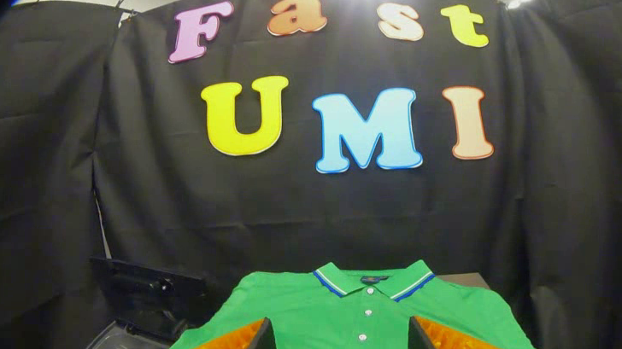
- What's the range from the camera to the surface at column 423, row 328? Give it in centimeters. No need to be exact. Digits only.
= 11
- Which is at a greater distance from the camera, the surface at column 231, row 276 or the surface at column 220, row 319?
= surface at column 231, row 276
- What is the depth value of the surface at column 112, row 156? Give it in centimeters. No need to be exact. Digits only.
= 88
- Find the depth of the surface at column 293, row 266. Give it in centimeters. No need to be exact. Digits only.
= 95
